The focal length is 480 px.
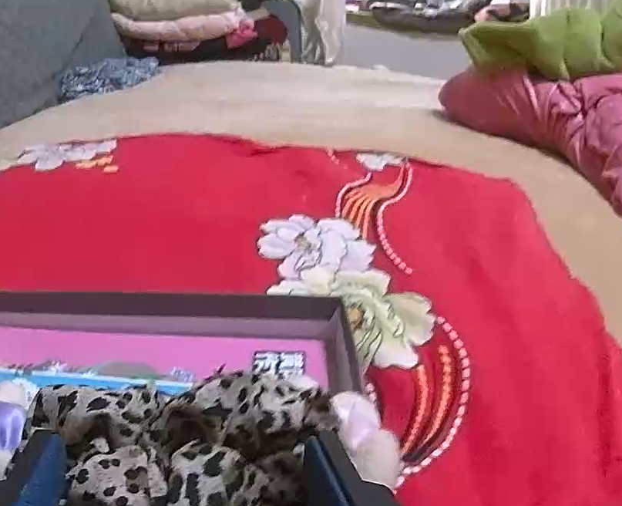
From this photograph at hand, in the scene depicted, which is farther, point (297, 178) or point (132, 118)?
point (132, 118)

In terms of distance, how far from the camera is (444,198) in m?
0.522

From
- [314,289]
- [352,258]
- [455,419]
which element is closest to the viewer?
[455,419]

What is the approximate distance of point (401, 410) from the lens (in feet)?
0.835

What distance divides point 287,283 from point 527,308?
0.195 m

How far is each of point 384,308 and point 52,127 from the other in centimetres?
78.0

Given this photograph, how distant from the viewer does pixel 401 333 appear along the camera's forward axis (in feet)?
1.033

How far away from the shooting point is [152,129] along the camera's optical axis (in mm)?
769

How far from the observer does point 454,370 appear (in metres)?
0.285

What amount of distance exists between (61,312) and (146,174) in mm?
271

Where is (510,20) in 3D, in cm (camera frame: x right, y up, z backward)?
(127.7, 139.4, -245.4)

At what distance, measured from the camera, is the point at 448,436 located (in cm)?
24.0

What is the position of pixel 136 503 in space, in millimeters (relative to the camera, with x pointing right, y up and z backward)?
(-43, -65, -104)

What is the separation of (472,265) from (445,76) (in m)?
2.552

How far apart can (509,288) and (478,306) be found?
50 mm

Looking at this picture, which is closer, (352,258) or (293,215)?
(352,258)

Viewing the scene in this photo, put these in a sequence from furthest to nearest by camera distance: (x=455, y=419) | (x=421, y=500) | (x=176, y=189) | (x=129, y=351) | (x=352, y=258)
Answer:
(x=176, y=189)
(x=352, y=258)
(x=129, y=351)
(x=455, y=419)
(x=421, y=500)

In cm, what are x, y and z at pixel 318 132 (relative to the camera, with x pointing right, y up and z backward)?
(1.9, 20.1, -78.4)

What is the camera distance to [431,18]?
251.9 centimetres

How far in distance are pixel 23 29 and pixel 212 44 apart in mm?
799

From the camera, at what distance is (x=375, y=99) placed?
112.3 cm

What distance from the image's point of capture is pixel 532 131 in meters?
0.854

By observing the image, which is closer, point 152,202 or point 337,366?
point 337,366
